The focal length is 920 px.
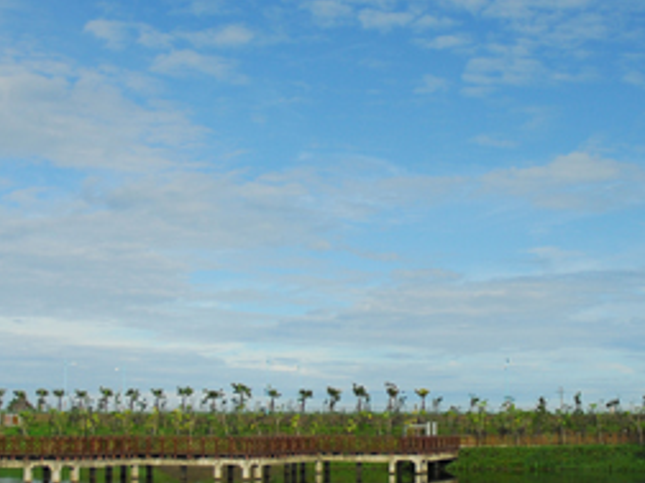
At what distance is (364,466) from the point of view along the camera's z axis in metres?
73.4

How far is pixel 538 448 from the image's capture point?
6684cm

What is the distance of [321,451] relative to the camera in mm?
60801

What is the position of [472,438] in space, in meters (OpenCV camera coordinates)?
(12.18, 16.07, 72.99)

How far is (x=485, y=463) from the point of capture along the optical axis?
2606 inches

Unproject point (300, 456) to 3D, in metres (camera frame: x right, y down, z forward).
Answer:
(-1.32, 14.05, 59.39)

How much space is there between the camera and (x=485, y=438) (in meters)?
73.4

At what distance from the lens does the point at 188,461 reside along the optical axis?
55565mm

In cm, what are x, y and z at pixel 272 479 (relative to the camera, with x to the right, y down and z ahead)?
(-334, 1654, 6329)

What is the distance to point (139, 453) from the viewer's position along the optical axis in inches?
2184

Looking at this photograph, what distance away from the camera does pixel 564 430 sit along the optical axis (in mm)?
76590

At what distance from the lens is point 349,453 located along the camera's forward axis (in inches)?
2398

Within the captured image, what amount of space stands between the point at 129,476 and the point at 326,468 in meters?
14.1
